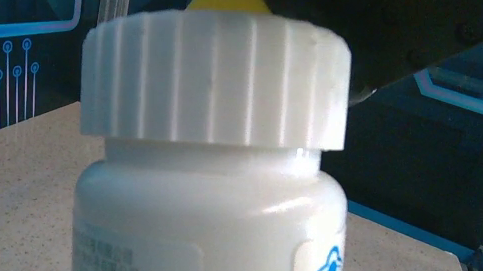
Is the ribbed white cap at [207, 77] too wide to fit between gripper fingers that open to 0.99 in?
1: Yes 2: No

2: No

If the white bottle at [210, 215] had to go to where the ribbed white cap at [207, 77] is, what would the move be in the camera's left/right, up/down and forward/back directions?

left by 0.0 in; up by 0.6 in; back by 0.1 in

